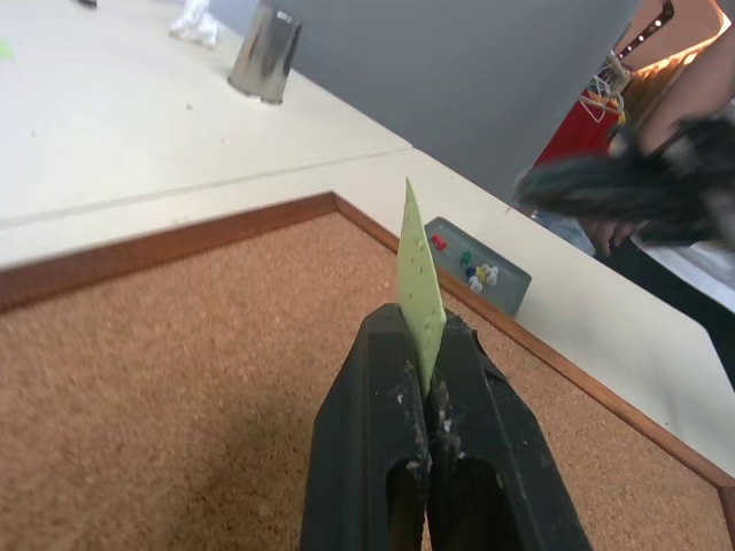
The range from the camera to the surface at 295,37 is 46cm.
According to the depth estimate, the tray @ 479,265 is 36cm from the camera.
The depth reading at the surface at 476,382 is 7cm.
